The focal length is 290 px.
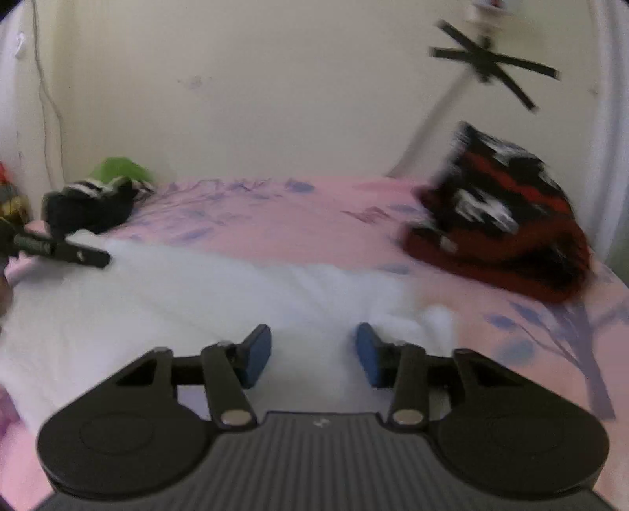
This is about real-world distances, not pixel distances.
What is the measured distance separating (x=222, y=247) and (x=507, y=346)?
10.43 inches

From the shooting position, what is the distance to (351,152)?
1.508 ft

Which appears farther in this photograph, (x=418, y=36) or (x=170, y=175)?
(x=170, y=175)

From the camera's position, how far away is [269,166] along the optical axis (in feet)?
1.647

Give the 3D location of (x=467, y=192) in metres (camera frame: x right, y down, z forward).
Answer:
(0.129, -0.064, 0.239)

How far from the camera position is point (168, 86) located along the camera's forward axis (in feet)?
1.457

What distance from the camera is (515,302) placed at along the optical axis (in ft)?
0.613

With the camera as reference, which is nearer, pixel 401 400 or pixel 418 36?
pixel 401 400

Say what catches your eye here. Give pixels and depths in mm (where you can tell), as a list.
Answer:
- white garment (197, 291)
- pink bed (315, 224): 329 mm

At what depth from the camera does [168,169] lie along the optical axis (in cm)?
54.2

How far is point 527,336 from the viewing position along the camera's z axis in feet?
0.515

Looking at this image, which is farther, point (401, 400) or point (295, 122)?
point (295, 122)

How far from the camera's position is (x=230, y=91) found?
1.436ft

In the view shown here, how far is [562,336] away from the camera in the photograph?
15.0 centimetres

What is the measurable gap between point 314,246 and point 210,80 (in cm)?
40.3

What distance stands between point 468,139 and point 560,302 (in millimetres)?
193

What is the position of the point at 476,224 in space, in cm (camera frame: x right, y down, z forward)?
(12.7, -3.3, 22.2)

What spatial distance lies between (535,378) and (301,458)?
0.503ft
